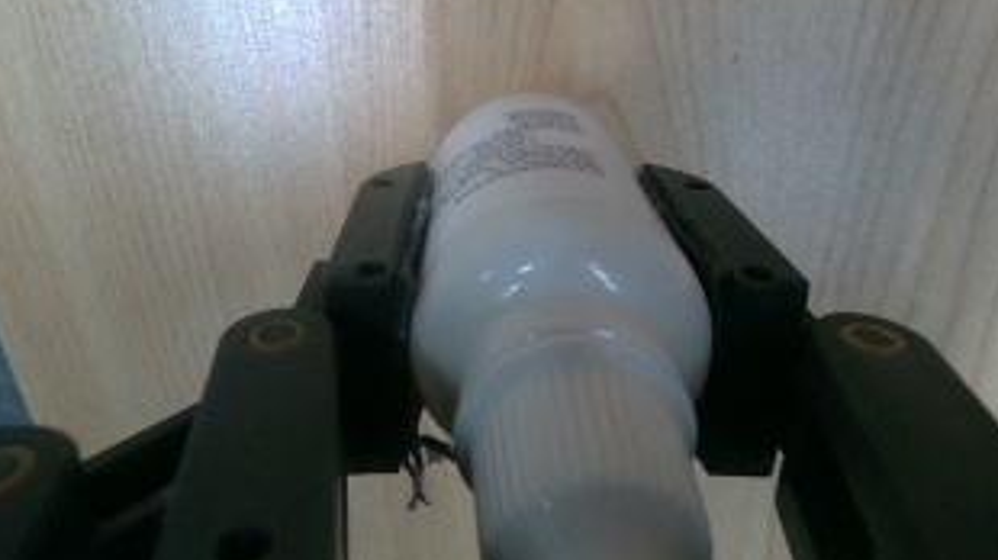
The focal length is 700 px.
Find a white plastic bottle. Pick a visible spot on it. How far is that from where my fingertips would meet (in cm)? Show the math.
Where the fingertips would meet: pixel (517, 233), depth ≈ 11.2 cm
White plastic bottle: pixel (561, 326), depth ≈ 6.6 cm
Forward = object depth - fingertip depth = 6.6 - 11.2 = -4.6 cm
Right of the fingertips ≈ 0.1 cm
Down from the fingertips ≈ 0.6 cm
Total distance = √(forward² + right² + down²) = √((-4.6)² + 0.1² + 0.6²) = 4.6 cm
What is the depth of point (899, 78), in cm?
12.1
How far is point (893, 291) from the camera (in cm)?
13.9
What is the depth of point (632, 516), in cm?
5.3
